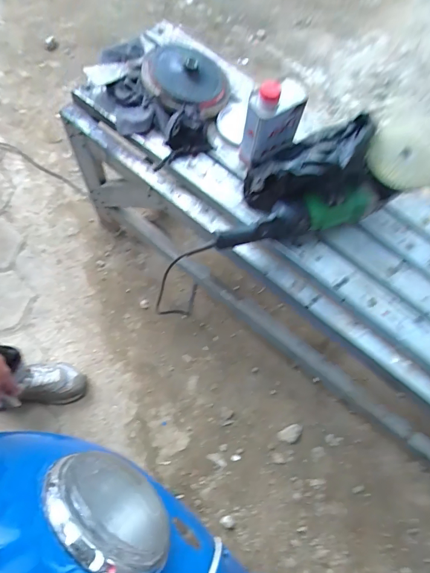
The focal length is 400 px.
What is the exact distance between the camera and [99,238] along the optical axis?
4.535 feet

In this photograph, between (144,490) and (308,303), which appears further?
(308,303)

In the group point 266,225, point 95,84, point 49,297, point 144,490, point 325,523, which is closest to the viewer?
point 144,490

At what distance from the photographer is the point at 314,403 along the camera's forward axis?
122.1cm

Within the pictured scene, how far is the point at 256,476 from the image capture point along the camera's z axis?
114.8 cm

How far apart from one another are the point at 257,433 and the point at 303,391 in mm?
195

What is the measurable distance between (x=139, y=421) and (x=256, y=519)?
0.43 metres

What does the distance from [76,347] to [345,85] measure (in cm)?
141.5

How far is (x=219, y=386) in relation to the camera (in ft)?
4.02

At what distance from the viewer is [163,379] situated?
48.10 inches

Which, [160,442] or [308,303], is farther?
[160,442]

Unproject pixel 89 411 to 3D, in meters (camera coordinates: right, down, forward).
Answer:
(-0.358, 0.359, 1.142)

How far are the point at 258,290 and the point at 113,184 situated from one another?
598mm

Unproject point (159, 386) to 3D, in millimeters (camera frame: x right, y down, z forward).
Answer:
(-170, 307, 1212)

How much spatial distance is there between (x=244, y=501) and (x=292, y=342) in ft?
1.56

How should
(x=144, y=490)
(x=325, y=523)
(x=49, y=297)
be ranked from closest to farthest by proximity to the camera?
1. (x=144, y=490)
2. (x=325, y=523)
3. (x=49, y=297)

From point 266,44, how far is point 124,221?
1017 millimetres

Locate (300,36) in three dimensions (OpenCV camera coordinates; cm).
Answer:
(35.4, -103.3, 167.7)

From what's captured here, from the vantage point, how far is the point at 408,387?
794 millimetres

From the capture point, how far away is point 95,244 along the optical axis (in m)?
1.38

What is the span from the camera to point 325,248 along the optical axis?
82.6 centimetres

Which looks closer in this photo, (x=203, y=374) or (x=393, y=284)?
(x=393, y=284)

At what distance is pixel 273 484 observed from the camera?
114.4 cm
